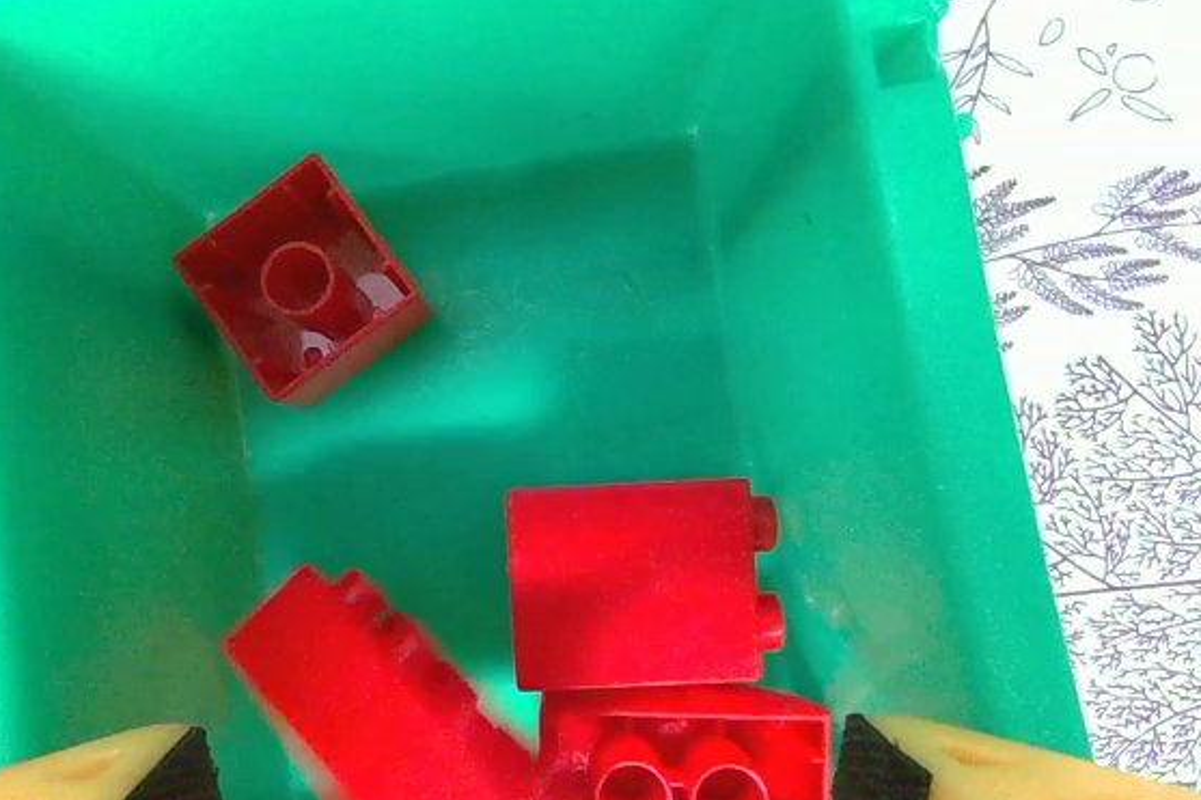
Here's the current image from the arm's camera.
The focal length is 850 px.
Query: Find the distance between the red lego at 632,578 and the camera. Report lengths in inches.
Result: Approximately 5.1 inches
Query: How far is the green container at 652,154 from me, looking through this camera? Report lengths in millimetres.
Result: Approximately 161 millimetres
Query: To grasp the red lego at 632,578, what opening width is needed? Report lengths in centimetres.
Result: Approximately 3.8 centimetres
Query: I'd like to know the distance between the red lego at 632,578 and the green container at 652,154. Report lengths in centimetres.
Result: Approximately 8.2 centimetres
